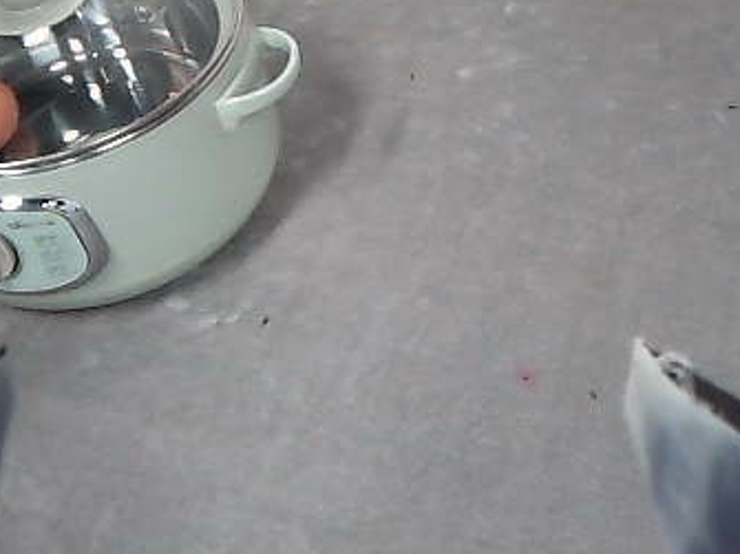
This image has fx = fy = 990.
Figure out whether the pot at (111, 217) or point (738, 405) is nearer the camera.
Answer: Point (738, 405), it seems.
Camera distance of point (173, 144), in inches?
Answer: The camera is 21.2 inches from point (173, 144).
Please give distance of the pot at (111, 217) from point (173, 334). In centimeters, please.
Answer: Around 9.3 centimeters, point to point.
